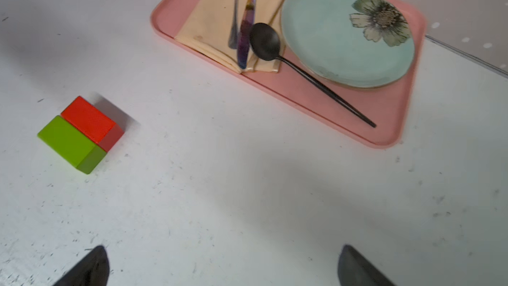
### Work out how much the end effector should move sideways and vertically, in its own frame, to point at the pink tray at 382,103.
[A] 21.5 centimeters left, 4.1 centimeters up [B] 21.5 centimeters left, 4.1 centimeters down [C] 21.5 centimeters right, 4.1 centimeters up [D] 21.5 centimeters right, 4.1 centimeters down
D

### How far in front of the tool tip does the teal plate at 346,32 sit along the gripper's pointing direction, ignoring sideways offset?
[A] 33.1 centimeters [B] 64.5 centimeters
A

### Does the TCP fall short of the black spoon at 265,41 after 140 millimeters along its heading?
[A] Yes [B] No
A

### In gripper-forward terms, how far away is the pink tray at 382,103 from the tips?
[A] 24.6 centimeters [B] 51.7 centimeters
A

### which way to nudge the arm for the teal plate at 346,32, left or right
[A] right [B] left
A

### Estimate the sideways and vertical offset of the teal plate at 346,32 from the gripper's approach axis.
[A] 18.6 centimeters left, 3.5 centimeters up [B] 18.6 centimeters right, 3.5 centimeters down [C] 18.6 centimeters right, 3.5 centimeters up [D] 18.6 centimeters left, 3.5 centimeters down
C

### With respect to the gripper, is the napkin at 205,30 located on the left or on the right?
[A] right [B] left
B

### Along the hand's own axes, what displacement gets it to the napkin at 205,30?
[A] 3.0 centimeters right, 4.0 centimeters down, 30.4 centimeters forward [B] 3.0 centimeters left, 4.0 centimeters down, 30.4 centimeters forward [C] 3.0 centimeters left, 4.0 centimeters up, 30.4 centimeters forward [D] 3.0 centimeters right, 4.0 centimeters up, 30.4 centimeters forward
C

